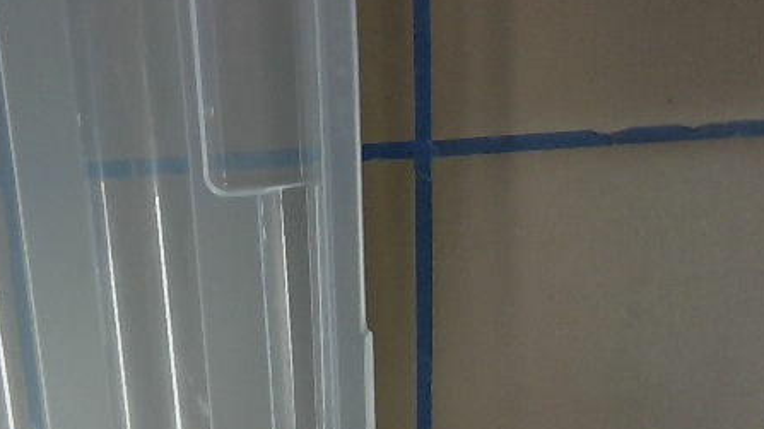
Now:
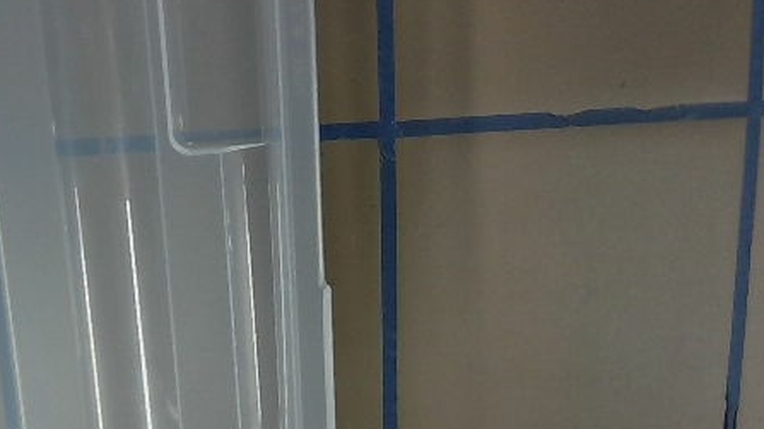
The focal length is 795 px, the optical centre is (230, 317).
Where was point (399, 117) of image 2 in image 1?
[435, 136]
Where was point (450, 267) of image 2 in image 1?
[487, 289]
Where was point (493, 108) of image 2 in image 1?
[533, 126]
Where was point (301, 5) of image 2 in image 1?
[343, 40]
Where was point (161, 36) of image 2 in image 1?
[191, 55]
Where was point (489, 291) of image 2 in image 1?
[528, 313]
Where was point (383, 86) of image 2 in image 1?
[420, 104]
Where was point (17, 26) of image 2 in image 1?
[44, 46]
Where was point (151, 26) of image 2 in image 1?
[180, 44]
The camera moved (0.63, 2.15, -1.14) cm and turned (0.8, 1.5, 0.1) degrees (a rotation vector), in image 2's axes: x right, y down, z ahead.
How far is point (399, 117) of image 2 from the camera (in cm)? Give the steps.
Match in image 1: (435, 136)
Lens distortion: small
Corrected for the turn = (435, 136) rotated by (-0.8, -1.5, -0.1) degrees = (412, 148)
Shift in y = 148 − 117 = 31 px
Pixels from centre = 148 − 317 = -169 px
Depth = (focal length × move down − pixels from centre × move ahead) / shift = (795 × 2.15 − (-169) × (-1.14)) / 31 = (1709.25 − 192.66) / 31 = 1516.59 / 31 = 48.9 cm
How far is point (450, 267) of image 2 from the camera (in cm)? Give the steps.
Match in image 1: (487, 289)
Lens distortion: small
Corrected for the turn = (487, 289) rotated by (-0.8, -1.5, -0.1) degrees = (464, 300)
Shift in y = 300 − 267 = 33 px
Pixels from centre = 300 − 317 = -17 px
Depth = (focal length × move down − pixels from centre × move ahead) / shift = (795 × 2.15 − (-17) × (-1.14)) / 33 = (1709.25 − 19.38) / 33 = 1689.87 / 33 = 51.2 cm
